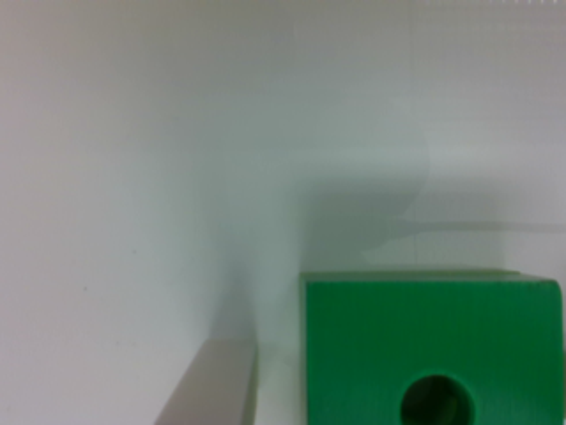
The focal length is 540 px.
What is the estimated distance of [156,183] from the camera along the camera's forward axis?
0.15 meters

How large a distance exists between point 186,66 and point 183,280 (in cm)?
6.0

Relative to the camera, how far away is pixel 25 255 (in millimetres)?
150

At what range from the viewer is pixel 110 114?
15.1 cm

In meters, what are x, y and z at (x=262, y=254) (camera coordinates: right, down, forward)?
(-0.006, 0.012, 0.152)

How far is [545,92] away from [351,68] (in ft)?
0.18

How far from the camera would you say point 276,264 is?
15.3cm

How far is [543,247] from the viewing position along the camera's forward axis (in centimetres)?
15.5

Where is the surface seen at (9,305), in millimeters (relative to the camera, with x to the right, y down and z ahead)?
(-75, 26, 150)

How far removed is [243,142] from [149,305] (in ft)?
0.17

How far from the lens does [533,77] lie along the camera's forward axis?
156 millimetres

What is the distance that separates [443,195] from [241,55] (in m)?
0.07

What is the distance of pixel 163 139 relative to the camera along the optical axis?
152 mm

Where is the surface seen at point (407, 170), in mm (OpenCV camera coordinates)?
(35, -11, 154)

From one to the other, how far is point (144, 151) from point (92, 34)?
1.38 inches

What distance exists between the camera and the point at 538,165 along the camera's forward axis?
155 millimetres

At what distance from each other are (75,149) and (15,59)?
30 mm

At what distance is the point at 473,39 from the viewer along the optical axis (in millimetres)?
155
